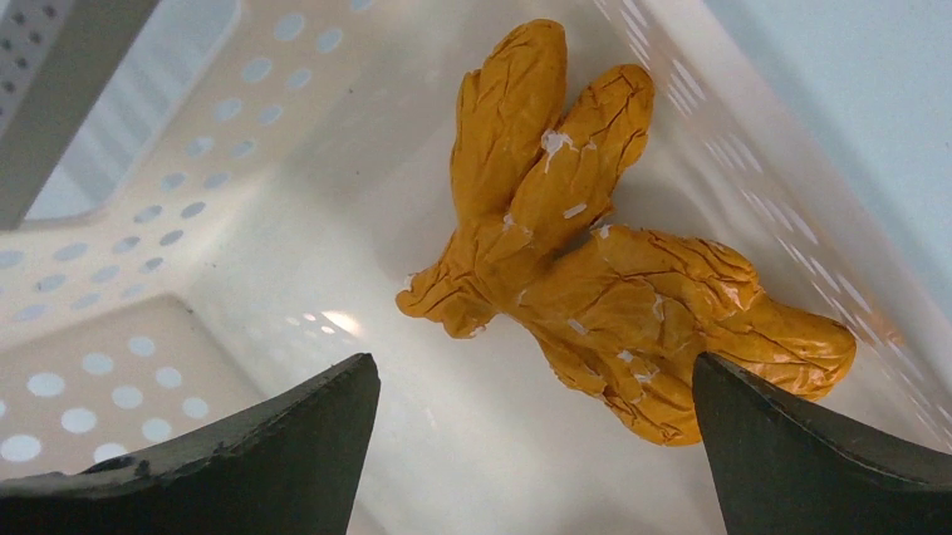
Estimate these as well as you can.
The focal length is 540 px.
1. Are my finger tips less than 60mm off from the white perforated plastic basket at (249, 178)?
no
2. How much left-right adjustment before the fingers are lined up with the knobbly orange toy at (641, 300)? Answer in mm. Roughly is fine.
right 29
3. Find the depth of the knobbly orange toy. Answer in mm. Roughly is fine. Leave out the unit.
146
